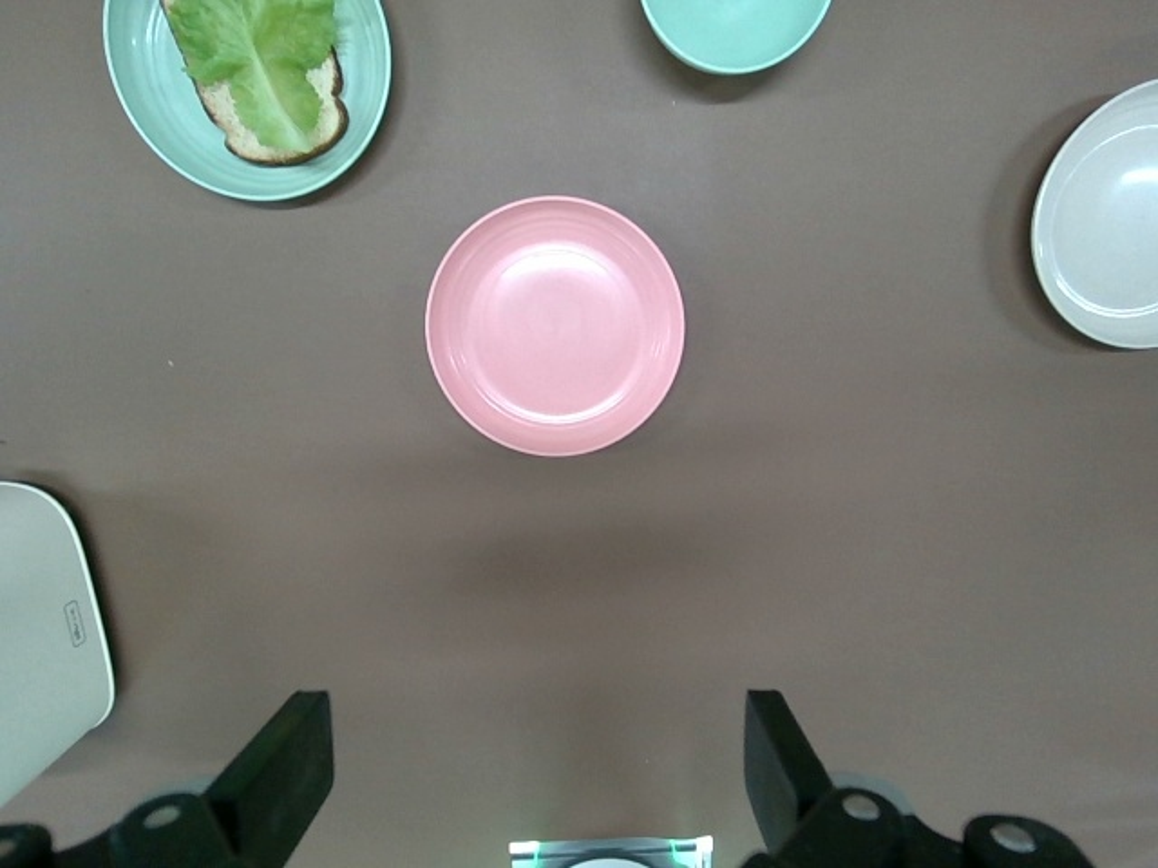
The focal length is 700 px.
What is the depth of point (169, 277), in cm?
54.7
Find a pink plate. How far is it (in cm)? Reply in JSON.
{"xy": [558, 326], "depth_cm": 55.5}
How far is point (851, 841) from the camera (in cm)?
9.7
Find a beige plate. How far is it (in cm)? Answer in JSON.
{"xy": [1104, 217], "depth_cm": 53.6}
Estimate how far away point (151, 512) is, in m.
0.59
